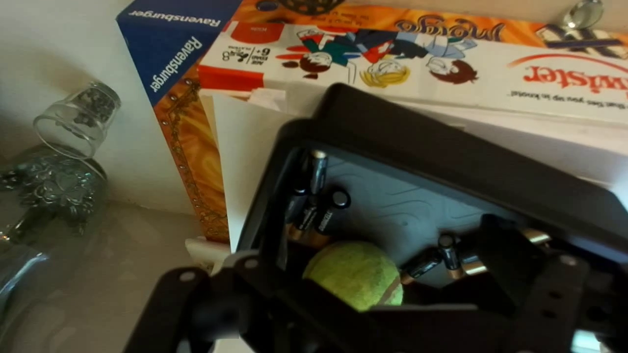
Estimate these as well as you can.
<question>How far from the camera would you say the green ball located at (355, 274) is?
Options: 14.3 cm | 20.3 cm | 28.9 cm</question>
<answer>20.3 cm</answer>
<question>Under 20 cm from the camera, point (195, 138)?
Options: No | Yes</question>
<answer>No</answer>
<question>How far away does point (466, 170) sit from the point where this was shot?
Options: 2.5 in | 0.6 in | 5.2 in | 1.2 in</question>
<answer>5.2 in</answer>
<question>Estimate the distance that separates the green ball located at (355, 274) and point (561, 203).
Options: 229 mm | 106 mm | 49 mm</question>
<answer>106 mm</answer>
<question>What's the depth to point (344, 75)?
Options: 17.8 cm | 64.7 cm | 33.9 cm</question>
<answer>17.8 cm</answer>
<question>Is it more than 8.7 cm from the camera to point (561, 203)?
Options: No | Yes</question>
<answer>Yes</answer>
